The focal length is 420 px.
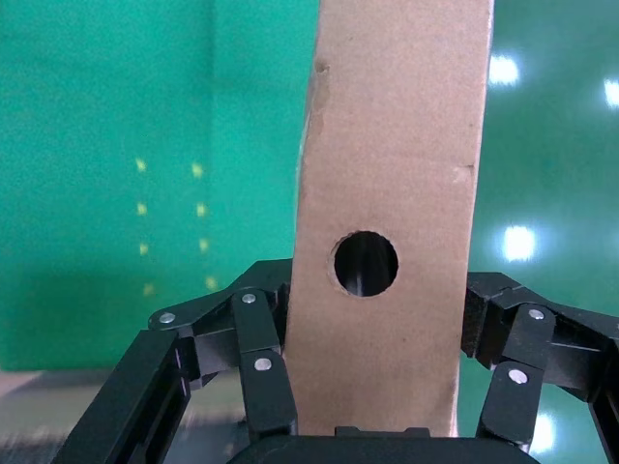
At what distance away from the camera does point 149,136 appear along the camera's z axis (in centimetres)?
56.7

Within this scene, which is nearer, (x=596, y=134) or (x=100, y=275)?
(x=100, y=275)

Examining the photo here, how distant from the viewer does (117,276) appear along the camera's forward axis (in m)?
0.534

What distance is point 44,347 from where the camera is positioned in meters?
0.504

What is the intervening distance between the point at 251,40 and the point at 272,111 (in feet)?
0.366

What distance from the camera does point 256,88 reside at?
61.1 cm

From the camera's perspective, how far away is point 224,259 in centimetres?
56.6

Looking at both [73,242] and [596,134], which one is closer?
[73,242]

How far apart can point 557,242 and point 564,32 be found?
15.92 inches

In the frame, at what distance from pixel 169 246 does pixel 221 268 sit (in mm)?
71

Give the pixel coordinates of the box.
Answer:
(389, 164)

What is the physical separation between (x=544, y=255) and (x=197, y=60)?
618mm

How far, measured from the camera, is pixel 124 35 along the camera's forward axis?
1.903 feet

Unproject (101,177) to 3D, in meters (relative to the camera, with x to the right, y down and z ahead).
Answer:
(-0.261, -0.069, 0.547)

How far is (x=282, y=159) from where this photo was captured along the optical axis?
0.603 m

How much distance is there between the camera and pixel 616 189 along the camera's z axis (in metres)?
0.729

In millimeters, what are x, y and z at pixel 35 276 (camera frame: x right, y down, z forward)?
(-322, 53, 514)
